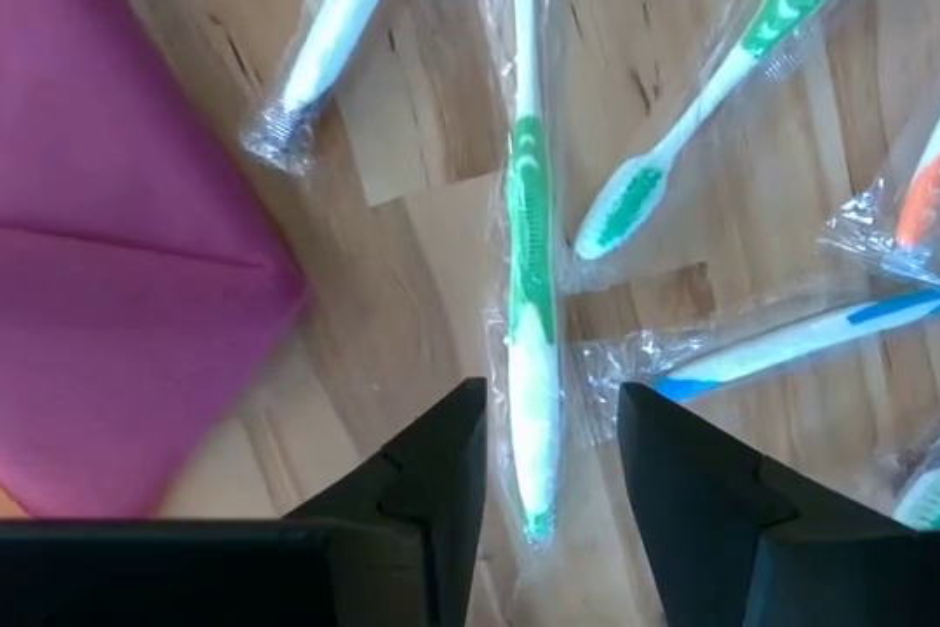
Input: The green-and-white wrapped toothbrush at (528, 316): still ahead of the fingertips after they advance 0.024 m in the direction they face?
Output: Yes
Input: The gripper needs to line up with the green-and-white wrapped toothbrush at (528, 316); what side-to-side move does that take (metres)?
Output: left: 0.004
